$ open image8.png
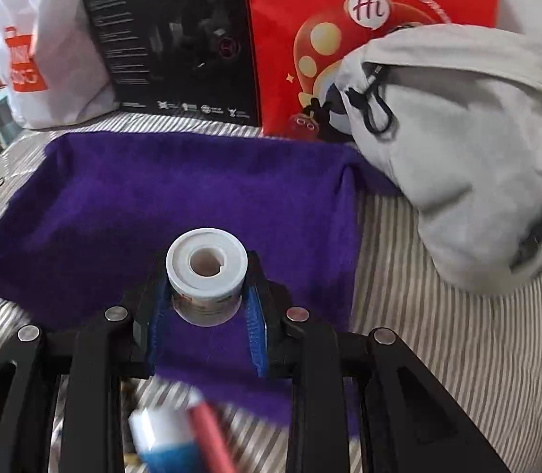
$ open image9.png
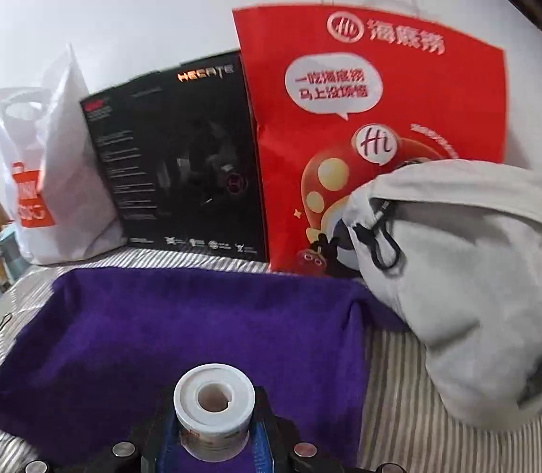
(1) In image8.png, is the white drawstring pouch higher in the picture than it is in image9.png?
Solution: yes
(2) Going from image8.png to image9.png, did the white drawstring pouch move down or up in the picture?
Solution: down
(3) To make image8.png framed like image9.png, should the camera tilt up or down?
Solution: up
